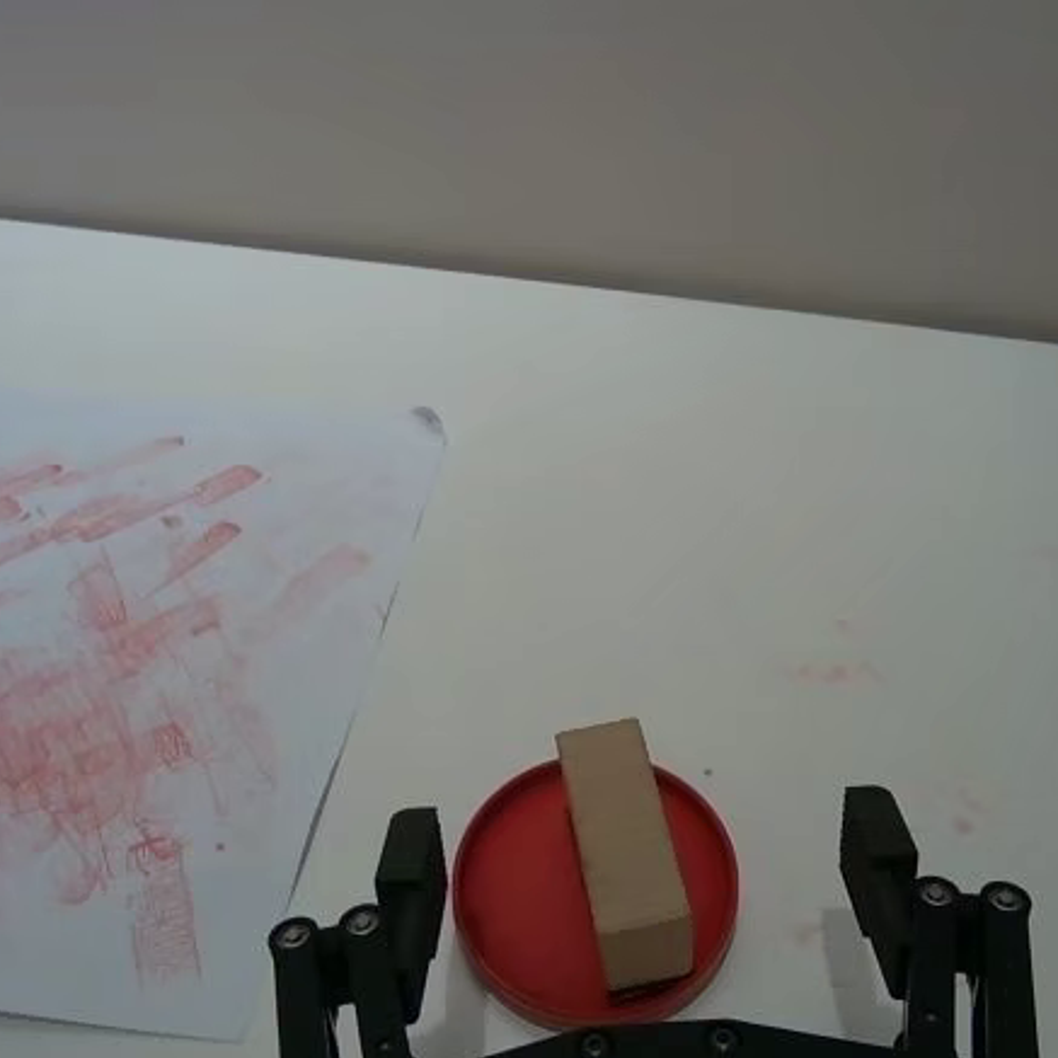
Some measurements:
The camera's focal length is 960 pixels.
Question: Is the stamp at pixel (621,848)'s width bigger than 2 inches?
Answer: Nope.

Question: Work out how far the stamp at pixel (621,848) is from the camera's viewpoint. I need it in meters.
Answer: Around 0.19 meters.

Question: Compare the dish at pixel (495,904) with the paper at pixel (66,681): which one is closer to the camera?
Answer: The dish.

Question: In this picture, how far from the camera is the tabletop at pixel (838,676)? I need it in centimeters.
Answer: Around 27 centimeters.

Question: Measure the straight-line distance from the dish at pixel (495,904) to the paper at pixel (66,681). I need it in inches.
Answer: Around 5 inches.

